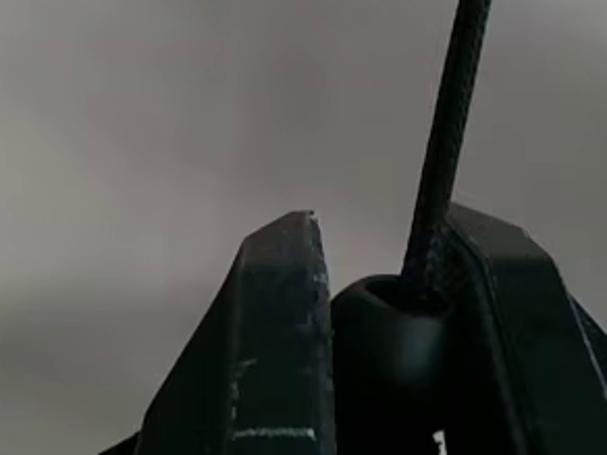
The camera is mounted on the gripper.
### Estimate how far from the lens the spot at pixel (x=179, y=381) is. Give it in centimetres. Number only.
7

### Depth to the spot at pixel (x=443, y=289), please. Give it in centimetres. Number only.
8

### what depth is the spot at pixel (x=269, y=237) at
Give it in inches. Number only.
3

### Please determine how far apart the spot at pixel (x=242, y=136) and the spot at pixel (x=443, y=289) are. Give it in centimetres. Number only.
10

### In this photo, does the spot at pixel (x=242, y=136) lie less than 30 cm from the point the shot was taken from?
Yes

